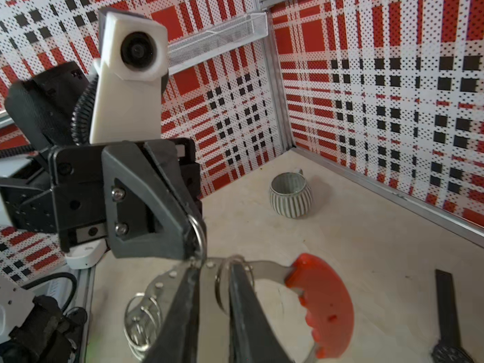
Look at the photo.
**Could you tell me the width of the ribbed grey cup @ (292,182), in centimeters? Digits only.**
9.5

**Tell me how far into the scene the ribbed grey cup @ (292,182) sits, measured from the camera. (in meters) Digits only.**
0.590

